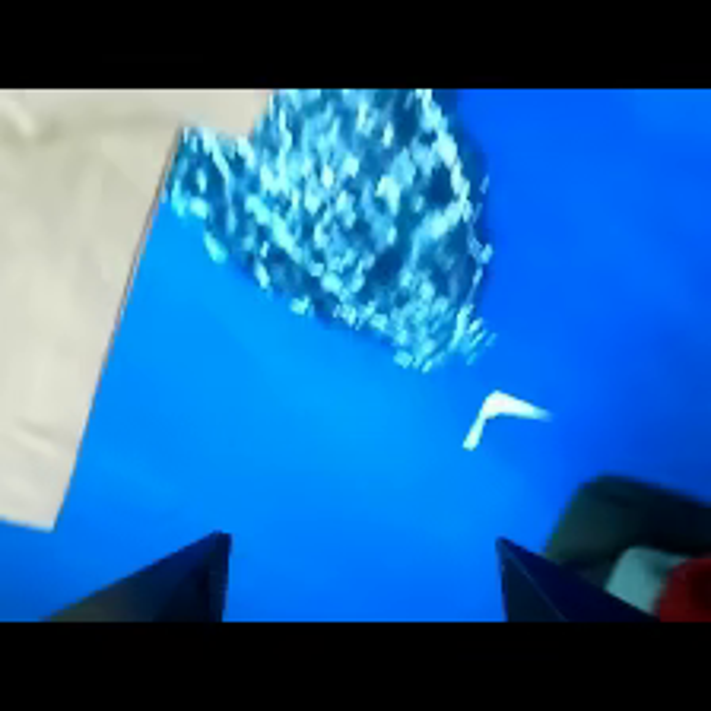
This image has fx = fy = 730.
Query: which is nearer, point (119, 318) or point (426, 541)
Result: Point (119, 318), by the look of it.
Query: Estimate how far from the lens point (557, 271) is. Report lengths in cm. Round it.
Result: Its depth is about 31 cm.
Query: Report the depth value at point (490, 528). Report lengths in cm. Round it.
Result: Point (490, 528) sits about 36 cm away.
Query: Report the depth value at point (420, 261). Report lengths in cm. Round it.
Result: Its depth is about 31 cm.
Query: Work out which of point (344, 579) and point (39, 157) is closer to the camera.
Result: It's point (39, 157).
